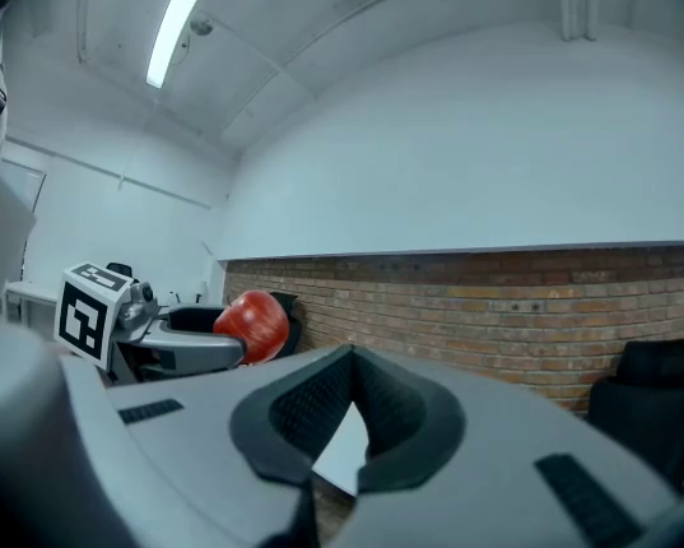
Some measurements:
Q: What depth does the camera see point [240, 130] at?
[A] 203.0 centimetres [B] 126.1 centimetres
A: A
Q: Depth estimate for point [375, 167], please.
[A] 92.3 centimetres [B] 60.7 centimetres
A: A
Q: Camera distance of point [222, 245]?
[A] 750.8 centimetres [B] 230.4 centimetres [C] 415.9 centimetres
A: B
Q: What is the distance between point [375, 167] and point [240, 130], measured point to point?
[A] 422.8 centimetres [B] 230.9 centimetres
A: B
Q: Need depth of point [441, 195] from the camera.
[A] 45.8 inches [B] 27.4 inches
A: B
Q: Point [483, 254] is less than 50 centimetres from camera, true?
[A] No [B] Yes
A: A
